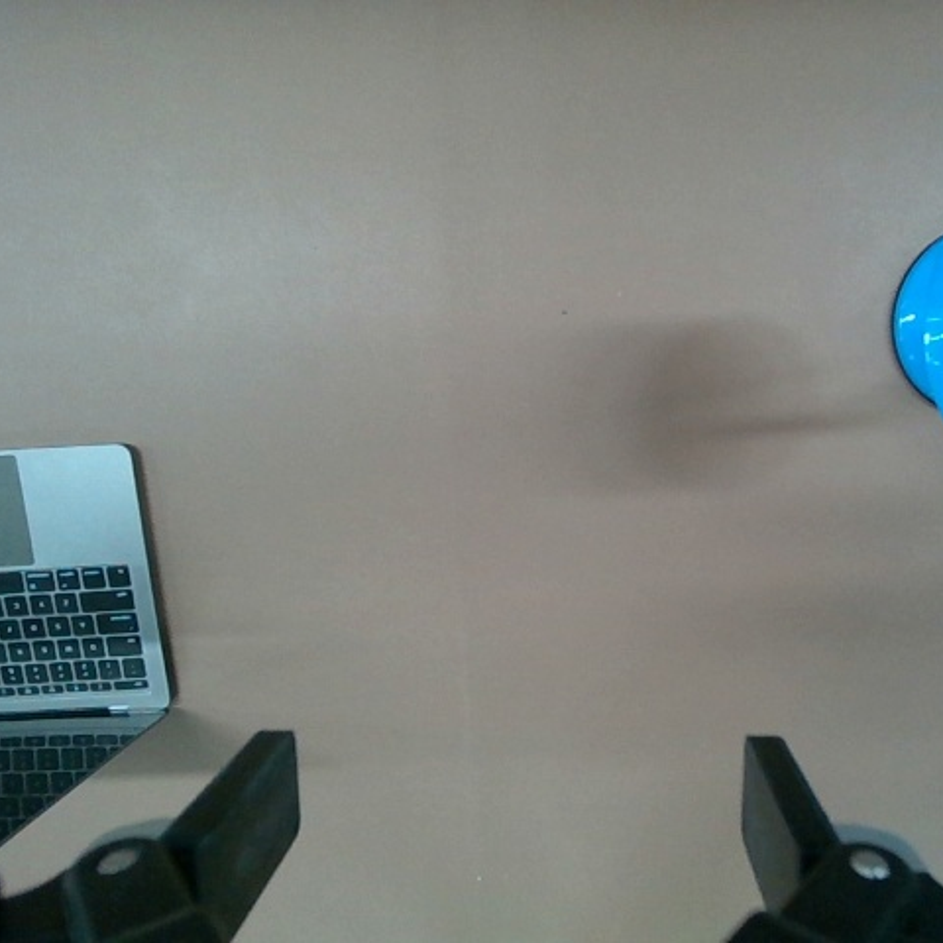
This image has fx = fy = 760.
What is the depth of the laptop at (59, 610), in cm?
53.1
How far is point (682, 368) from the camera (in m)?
0.56
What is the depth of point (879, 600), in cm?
59.0
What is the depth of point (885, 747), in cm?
61.1
